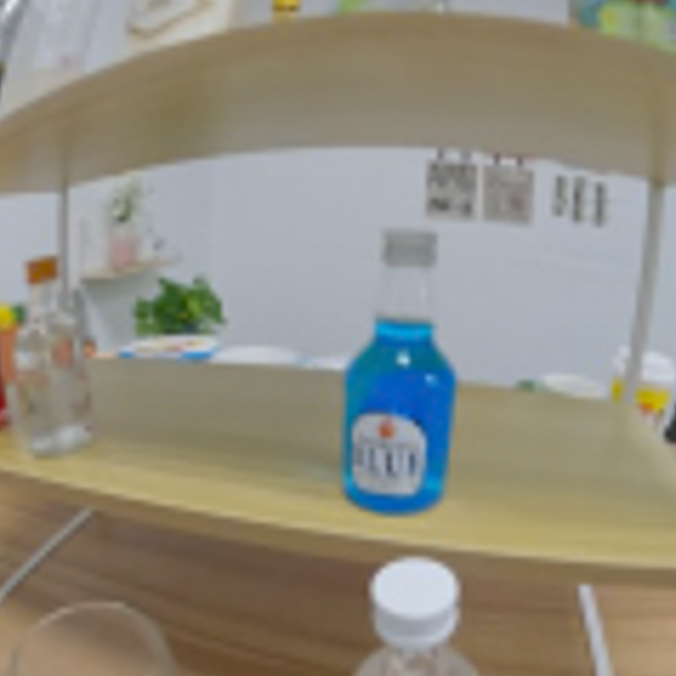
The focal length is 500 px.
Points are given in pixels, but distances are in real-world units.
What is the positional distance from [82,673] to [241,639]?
0.169 meters

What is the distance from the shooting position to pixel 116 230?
55.78 inches

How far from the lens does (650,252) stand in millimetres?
281

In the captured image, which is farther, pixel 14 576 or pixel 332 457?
pixel 14 576

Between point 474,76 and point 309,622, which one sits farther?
point 309,622

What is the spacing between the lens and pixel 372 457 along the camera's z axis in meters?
0.165

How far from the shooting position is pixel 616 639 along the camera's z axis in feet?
0.875

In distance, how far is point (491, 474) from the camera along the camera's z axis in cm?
20.1

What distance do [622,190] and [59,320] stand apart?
199.2 cm

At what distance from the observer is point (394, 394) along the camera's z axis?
0.525 feet

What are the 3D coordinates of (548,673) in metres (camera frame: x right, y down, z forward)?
(0.133, 0.212, 0.244)

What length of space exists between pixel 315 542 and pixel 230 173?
83.40 inches

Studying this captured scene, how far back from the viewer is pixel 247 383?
327mm

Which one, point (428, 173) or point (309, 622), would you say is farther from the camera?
point (428, 173)

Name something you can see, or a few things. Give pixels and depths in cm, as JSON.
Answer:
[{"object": "blue bottle", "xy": [400, 417], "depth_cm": 16.0}, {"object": "top shelf", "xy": [423, 82], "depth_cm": 16.9}, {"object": "small plant", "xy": [178, 309], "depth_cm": 145.1}]

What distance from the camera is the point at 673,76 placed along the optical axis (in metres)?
0.104

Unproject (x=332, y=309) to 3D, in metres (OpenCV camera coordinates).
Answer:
(-0.026, -0.122, 2.078)

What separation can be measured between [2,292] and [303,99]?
1.209 m
